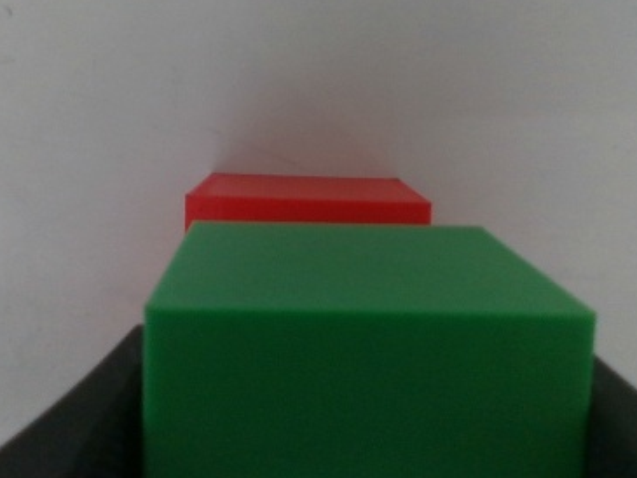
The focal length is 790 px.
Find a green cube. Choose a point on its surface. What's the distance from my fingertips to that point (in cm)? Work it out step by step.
Where the fingertips would meet: pixel (344, 386), depth ≈ 11.9 cm
Green cube: pixel (367, 351), depth ≈ 9.7 cm
Forward = object depth - fingertip depth = 9.7 - 11.9 = -2.2 cm
Right of the fingertips ≈ 0.2 cm
Down from the fingertips ≈ -1.0 cm
Distance = √(forward² + right² + down²) = √((-2.2)² + 0.2² + (-1.0)²) = 2.4 cm
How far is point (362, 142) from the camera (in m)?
0.205
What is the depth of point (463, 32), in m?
0.202
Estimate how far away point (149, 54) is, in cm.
19.9
